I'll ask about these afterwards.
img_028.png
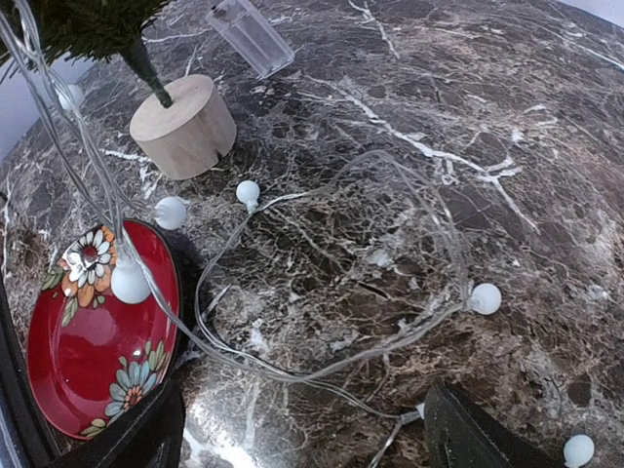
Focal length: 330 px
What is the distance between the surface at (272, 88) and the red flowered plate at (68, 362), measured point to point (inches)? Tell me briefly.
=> Straight line: 11.2 inches.
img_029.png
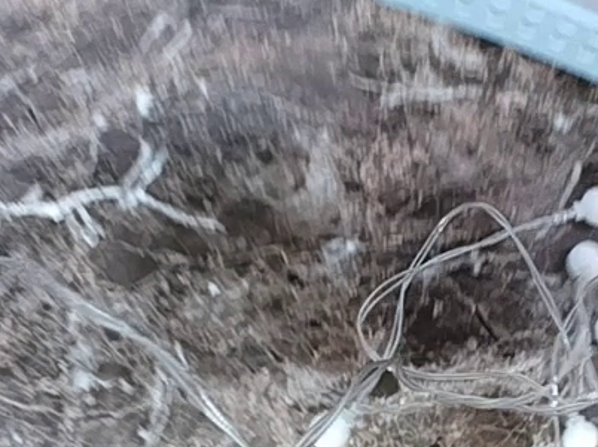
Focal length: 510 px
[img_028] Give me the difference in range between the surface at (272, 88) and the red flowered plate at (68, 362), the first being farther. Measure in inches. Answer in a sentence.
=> That's about 3.8 inches.
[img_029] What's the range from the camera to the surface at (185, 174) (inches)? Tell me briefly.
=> Depth: 8.9 inches.
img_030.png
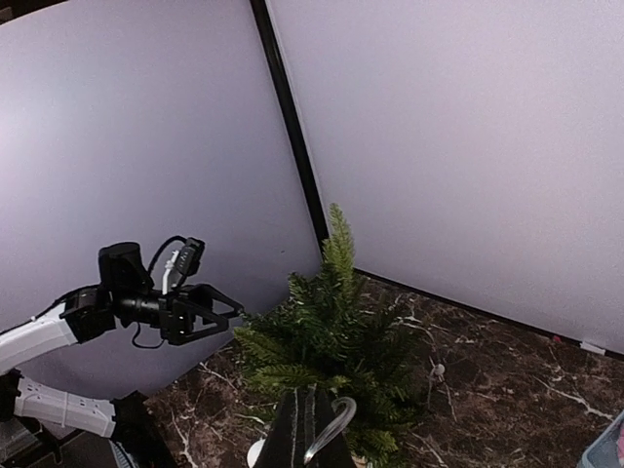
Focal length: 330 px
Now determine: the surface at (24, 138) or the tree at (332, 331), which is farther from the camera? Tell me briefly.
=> The surface at (24, 138).
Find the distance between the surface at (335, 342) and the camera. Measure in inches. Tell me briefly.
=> Estimated at 11.7 inches.
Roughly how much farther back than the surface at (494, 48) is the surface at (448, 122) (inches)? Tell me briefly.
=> Close to 5.6 inches.
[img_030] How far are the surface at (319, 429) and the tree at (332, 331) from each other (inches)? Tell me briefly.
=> roughly 9.4 inches
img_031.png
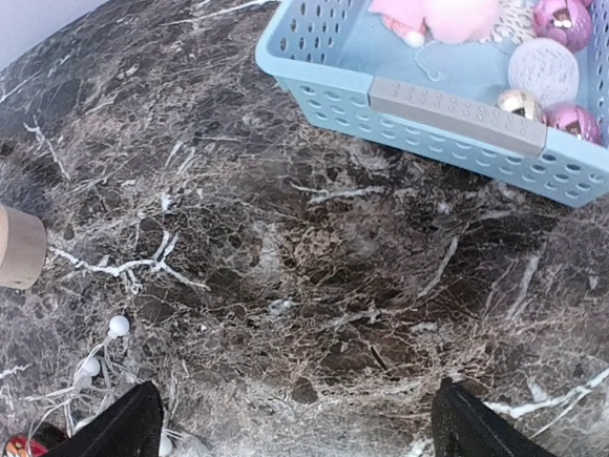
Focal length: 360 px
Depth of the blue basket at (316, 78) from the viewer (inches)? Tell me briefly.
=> Close to 6.1 inches.
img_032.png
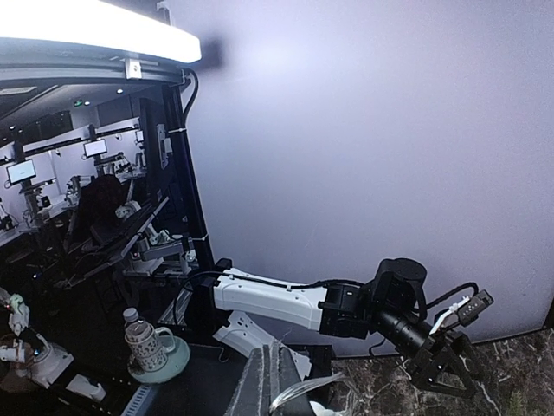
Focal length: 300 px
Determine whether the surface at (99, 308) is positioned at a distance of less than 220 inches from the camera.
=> yes
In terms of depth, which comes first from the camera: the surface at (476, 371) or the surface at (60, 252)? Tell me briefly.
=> Going with the surface at (476, 371).
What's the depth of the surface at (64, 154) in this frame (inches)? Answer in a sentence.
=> That's 118.4 inches.
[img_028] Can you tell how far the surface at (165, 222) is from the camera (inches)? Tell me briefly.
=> Maybe 9.0 inches.
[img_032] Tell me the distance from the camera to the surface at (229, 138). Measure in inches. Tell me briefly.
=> Approximately 23.9 inches.
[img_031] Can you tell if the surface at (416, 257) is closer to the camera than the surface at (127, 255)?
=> yes
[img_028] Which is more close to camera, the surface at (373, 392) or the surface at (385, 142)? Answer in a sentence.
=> The surface at (373, 392) is nearer the lens.
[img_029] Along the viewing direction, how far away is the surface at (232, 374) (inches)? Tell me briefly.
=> Somewhere near 8.1 inches.
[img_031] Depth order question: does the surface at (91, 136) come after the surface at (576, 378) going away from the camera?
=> yes
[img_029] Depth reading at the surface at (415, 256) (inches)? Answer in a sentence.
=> The depth is 8.1 inches.
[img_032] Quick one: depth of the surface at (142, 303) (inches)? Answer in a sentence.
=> The camera is 54.7 inches from the surface at (142, 303).
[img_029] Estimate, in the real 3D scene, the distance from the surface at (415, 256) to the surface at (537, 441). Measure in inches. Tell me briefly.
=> Straight line: 3.7 inches.
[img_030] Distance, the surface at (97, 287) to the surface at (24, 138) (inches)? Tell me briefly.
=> roughly 14.4 inches
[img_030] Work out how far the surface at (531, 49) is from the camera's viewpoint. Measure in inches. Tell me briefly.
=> Somewhere near 15.7 inches.
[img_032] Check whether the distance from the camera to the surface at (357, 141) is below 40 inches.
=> yes
